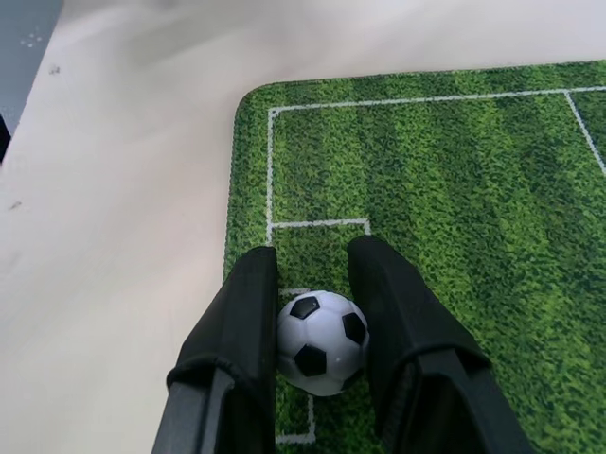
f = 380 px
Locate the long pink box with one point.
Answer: not in the image
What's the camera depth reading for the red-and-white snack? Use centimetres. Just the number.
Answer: not visible
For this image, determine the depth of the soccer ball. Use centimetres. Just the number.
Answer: 7.4
